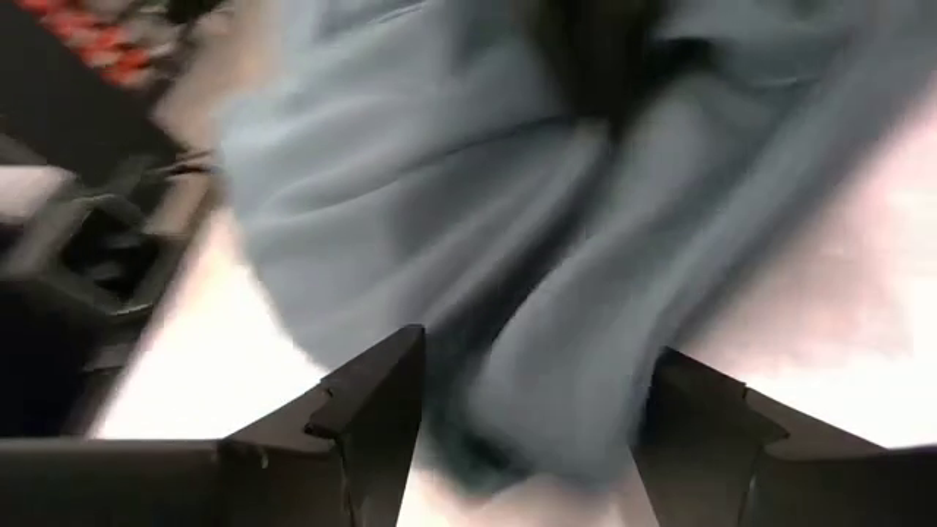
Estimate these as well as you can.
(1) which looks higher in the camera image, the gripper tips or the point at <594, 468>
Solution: The gripper tips
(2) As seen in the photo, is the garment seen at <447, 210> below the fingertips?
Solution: No
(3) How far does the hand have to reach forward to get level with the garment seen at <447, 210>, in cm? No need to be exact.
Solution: 4 centimeters
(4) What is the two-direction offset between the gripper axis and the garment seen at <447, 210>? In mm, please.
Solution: Left: 17 millimeters and up: 22 millimeters
